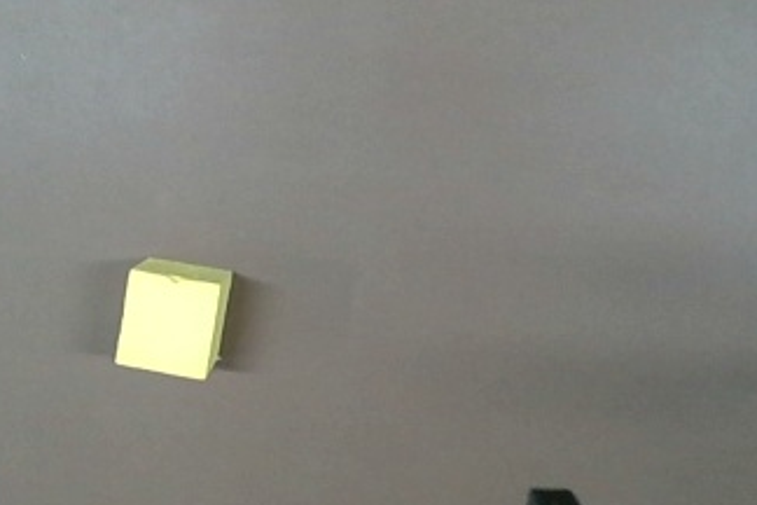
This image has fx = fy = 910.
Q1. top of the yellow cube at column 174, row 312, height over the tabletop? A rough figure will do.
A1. 58 mm

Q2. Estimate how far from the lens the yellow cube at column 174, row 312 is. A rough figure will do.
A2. 577 mm

